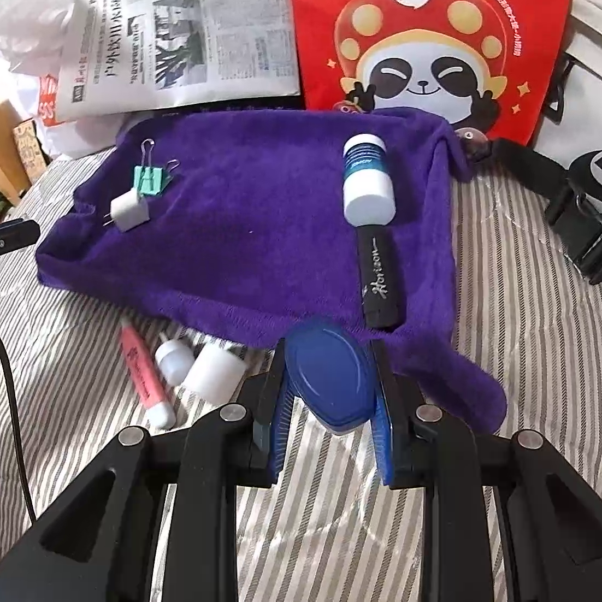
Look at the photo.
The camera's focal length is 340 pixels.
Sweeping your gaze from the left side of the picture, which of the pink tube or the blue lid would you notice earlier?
the pink tube
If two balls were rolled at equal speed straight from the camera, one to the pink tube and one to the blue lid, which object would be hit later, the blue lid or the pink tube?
the pink tube
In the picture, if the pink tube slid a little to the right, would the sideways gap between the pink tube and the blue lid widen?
no
